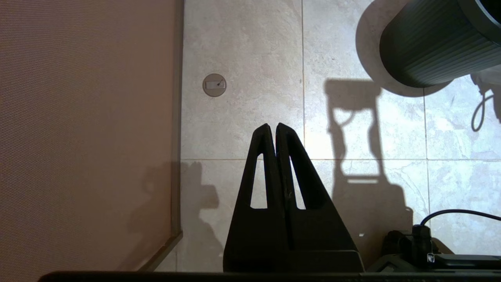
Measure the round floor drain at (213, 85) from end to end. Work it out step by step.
Actual size ≈ 5.7 cm
Opposite edges: (202, 85), (226, 85)
Size in the image = 226 - 202 = 24 px
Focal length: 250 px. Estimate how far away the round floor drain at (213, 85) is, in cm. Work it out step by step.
Depth = focal length · actual size / size in the image = 250 · 5.7 / 24 = 59.4 cm
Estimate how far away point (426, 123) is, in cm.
62.1
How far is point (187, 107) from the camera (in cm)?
62.8
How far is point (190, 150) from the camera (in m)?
0.622
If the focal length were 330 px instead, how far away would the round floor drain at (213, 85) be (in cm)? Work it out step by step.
Depth = focal length · actual size / size in the image = 330 · 5.7 / 24 = 78.4 cm
